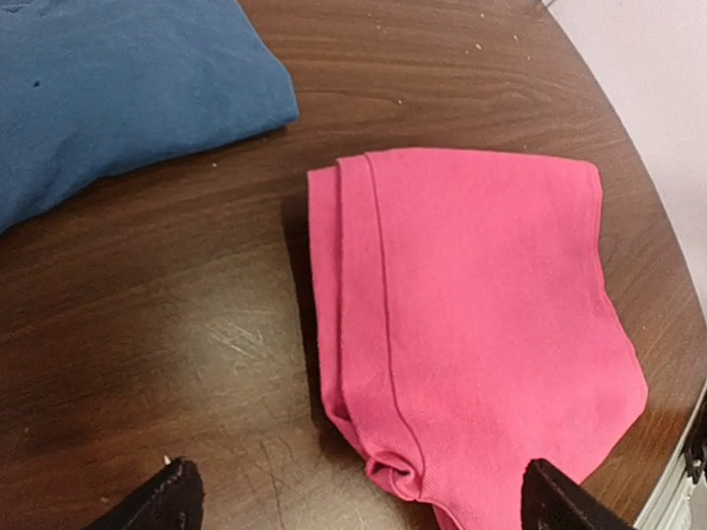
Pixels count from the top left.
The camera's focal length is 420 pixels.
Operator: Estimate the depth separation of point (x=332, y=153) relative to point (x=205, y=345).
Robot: 7.3 cm
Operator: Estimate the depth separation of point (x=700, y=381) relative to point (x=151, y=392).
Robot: 27.6 cm
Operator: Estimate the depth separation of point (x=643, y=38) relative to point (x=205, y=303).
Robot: 32.0 cm
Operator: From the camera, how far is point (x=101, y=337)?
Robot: 17.4 cm
